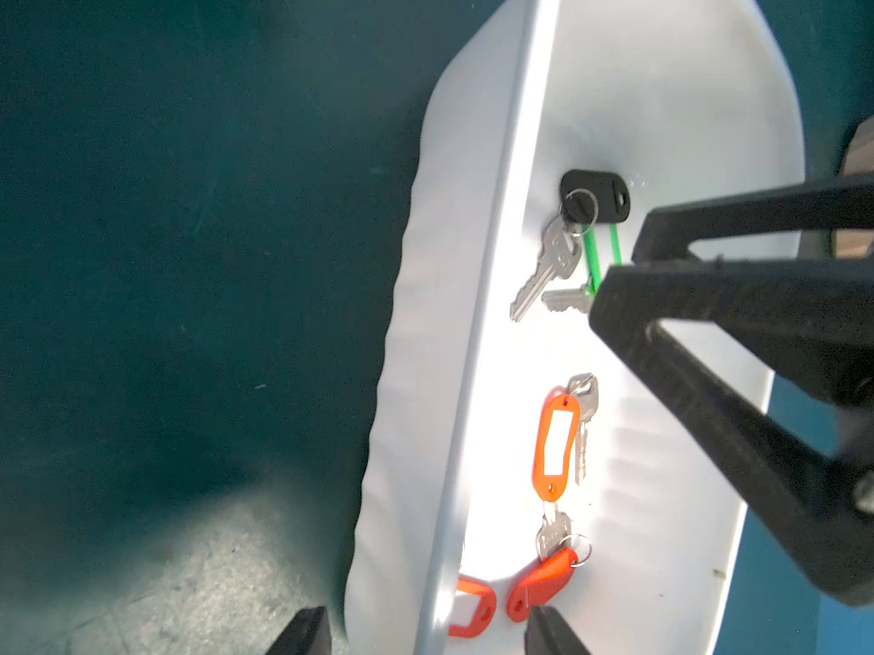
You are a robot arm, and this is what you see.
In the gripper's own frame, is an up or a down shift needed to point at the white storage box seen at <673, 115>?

up

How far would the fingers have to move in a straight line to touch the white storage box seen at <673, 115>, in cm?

17.2

